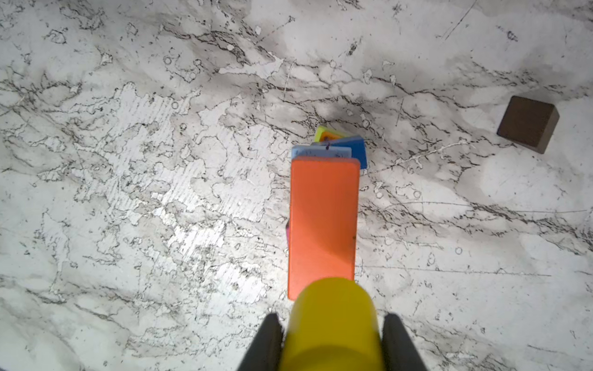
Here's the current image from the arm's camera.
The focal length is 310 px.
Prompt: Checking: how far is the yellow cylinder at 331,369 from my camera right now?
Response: ~0.079 m.

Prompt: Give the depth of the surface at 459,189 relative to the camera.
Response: ~0.227 m.

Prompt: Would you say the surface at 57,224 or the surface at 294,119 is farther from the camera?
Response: The surface at 57,224.

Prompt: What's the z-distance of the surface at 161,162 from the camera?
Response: ~0.255 m.

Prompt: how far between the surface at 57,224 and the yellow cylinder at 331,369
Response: ~0.278 m.

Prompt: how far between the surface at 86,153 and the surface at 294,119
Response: ~0.163 m.

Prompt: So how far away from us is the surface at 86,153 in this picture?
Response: ~0.262 m.

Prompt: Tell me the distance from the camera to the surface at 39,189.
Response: ~0.273 m.

